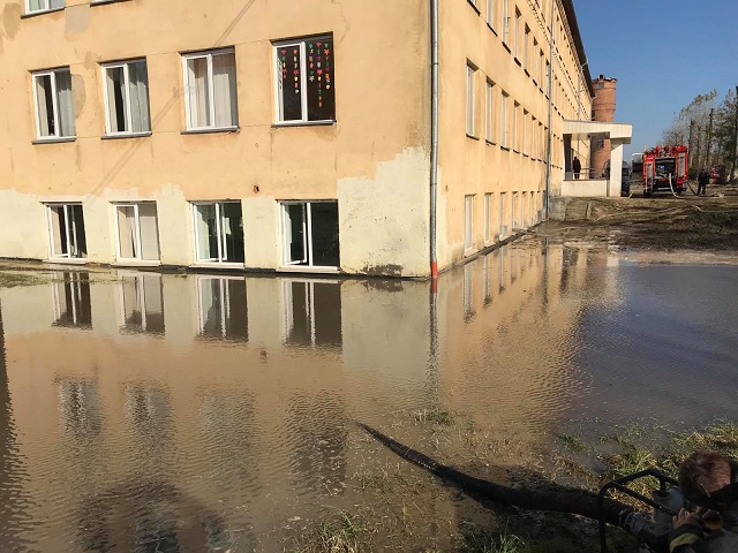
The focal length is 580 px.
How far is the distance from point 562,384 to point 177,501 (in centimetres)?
355

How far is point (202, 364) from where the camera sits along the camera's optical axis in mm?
6281

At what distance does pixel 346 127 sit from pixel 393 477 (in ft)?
29.7

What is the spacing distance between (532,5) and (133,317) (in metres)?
20.1

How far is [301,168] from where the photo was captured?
12086 millimetres

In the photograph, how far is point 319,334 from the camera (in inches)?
296

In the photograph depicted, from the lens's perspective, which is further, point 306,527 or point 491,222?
point 491,222

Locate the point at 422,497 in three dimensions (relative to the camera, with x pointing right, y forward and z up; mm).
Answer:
(317, 3432, -1307)

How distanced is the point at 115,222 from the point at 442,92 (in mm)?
8599

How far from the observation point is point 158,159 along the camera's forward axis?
1346 cm

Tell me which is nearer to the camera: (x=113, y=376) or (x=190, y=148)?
(x=113, y=376)

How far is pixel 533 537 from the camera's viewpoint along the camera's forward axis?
3008 millimetres

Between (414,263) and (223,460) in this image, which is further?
(414,263)

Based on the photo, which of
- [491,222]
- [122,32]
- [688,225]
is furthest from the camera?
[688,225]

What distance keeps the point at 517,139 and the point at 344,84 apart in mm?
11151

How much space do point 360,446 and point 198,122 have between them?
10901mm

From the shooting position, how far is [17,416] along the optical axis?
4.91m

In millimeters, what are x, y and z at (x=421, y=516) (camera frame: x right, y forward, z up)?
(292, 3223, -1337)

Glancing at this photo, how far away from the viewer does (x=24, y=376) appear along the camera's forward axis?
6020 mm

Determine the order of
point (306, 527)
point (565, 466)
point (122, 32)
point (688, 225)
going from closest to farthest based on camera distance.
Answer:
point (306, 527)
point (565, 466)
point (122, 32)
point (688, 225)

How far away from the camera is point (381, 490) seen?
3514 mm

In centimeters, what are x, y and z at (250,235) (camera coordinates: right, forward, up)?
(-261, 1280, 90)

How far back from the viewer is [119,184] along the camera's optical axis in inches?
551
